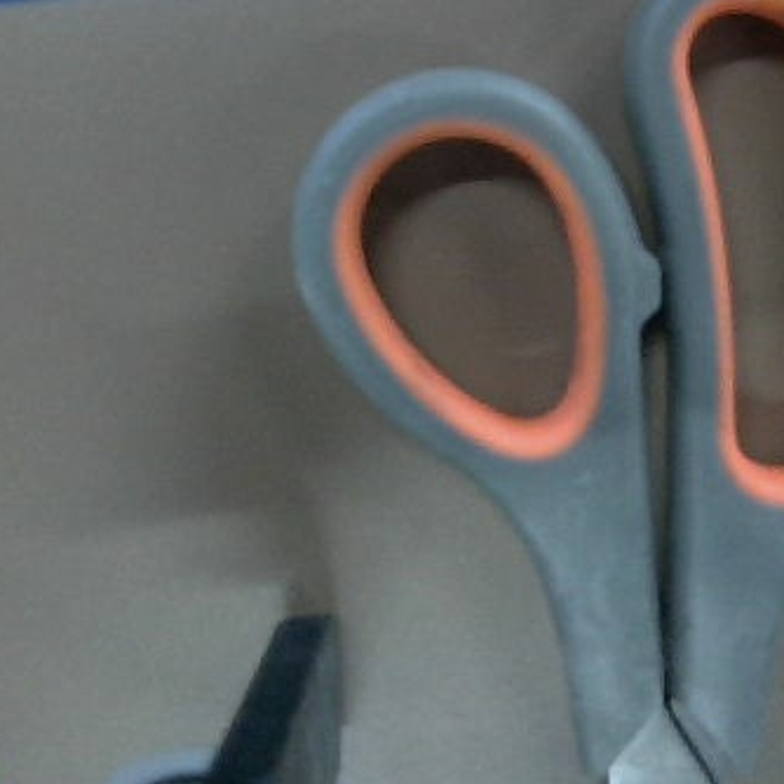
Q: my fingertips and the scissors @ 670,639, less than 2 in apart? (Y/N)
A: Y
